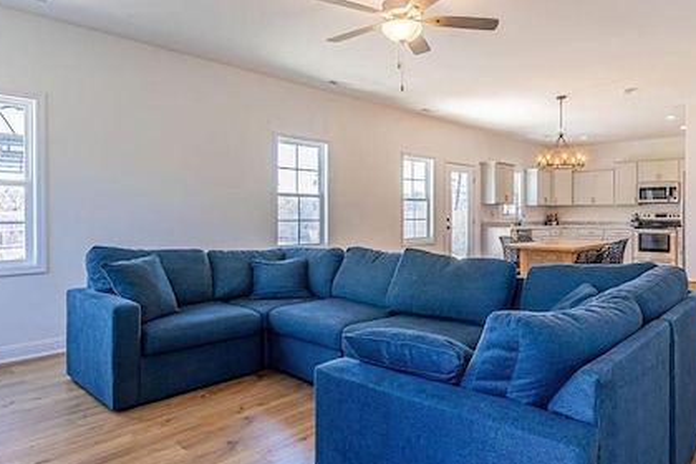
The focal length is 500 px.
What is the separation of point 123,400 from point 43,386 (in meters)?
0.84

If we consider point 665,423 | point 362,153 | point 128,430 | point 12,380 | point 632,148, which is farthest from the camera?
point 632,148

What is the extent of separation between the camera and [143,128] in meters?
4.82

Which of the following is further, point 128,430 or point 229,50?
point 229,50

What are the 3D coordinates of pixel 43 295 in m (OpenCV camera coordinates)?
(-2.43, 0.51, 4.37)

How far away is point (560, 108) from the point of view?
22.5 feet

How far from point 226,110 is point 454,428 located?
469 cm

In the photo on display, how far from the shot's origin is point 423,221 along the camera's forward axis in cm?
794

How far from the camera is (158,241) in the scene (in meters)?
4.95

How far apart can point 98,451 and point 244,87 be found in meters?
3.92

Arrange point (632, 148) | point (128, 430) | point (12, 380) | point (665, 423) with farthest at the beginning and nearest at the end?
1. point (632, 148)
2. point (12, 380)
3. point (128, 430)
4. point (665, 423)

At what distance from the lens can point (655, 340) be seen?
1684mm

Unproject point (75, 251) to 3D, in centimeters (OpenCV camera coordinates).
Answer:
(-226, 15, 450)

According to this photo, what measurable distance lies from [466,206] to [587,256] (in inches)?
138

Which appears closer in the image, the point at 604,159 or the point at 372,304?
the point at 372,304

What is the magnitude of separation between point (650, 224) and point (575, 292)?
7.74 m

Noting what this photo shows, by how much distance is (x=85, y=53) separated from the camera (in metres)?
4.47

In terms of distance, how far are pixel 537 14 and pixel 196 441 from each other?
12.0ft

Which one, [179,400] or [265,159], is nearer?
[179,400]

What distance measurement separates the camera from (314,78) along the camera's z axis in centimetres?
579

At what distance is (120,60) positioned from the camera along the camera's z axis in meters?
4.66

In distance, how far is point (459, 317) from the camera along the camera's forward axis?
3.19m

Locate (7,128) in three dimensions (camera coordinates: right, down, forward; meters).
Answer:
(-2.65, -0.82, 4.23)
